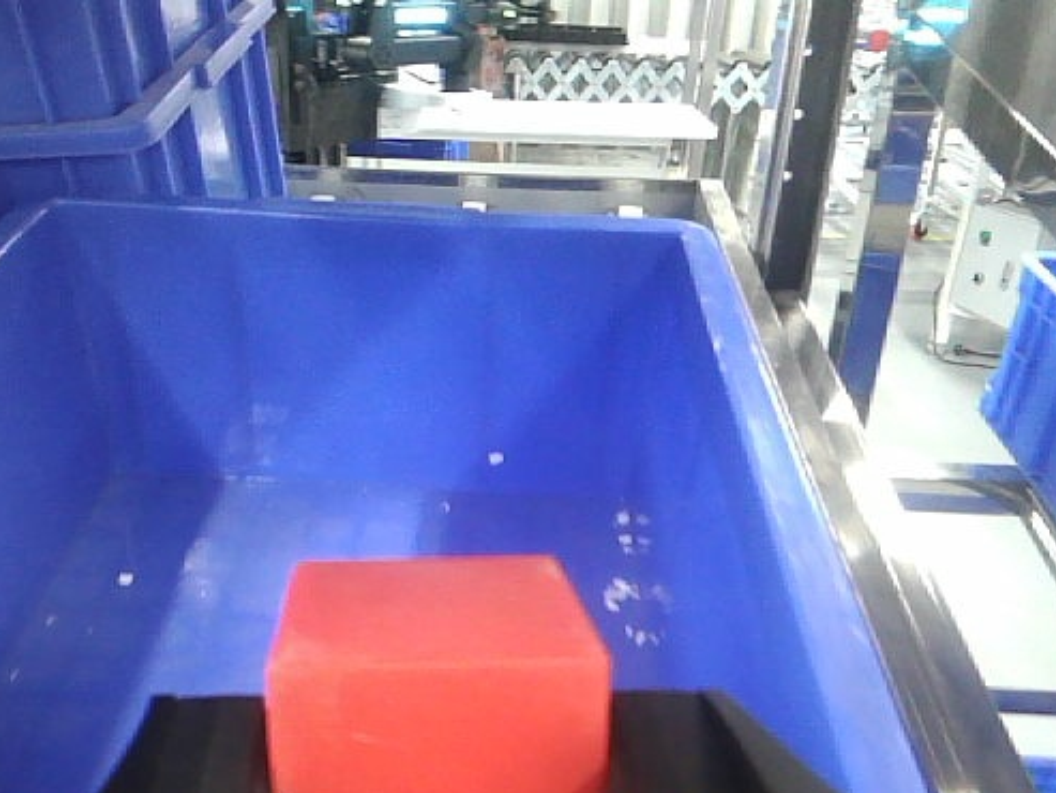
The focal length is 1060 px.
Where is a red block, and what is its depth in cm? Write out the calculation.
Position in the image: (440, 751)
Edges: (268, 764), (606, 753)
Apparent size = sqrt((606 - 268)**2 + (764 - 753)**2) = 338 px
Actual size ~ 3.4 cm
Depth = focal length * actual size / apparent size = 1060 * 3.4 / 338 = 10.7 cm
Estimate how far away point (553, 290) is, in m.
0.552
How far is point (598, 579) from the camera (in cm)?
56.0
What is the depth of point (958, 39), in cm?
76.4
